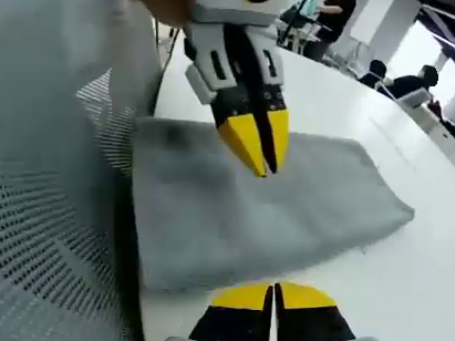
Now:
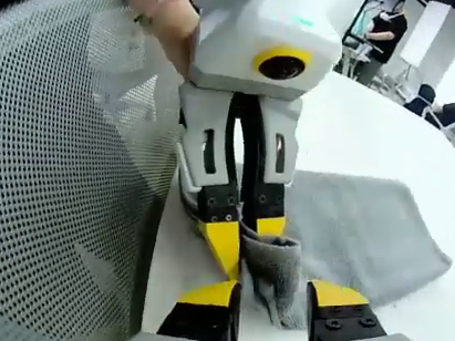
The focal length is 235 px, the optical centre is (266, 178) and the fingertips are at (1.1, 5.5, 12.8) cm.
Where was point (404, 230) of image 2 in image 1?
[362, 183]
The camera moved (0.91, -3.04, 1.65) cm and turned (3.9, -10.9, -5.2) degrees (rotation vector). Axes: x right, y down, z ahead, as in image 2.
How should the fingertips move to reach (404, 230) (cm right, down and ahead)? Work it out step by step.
Match in image 1: (362, 183)
Lens distortion: too large to triangulate
Depth ≈ 30.1 cm
Right of the camera ≈ 20.6 cm
Down from the camera ≈ 7.9 cm
Offset = (right, down, depth) − fingertips = (20.6, 7.9, 30.1) − (1.1, 5.5, 12.8) = (19.5, 2.4, 17.3) cm
If I closed now, would that point be between the fingertips? no
